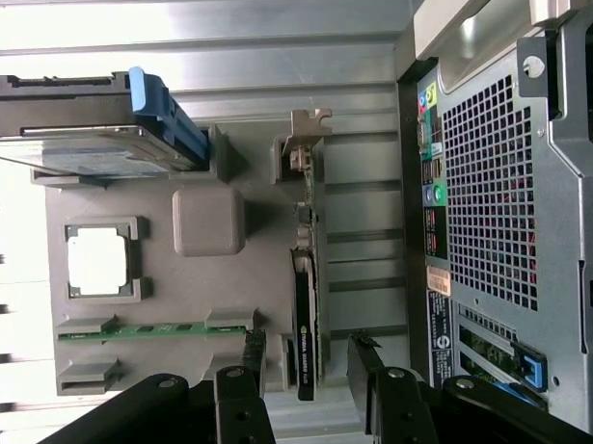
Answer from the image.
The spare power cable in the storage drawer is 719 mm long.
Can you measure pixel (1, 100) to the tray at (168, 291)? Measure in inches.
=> 7.2
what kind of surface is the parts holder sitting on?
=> A silver, ridged surface
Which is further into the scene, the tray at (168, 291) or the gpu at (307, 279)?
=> tray
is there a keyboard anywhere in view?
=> No, there's no keyboard in view.
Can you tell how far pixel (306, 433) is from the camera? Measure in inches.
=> 12.1
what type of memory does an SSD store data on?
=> Flash memory
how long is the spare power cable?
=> 719 mm
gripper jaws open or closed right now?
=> The gripper jaws are open.
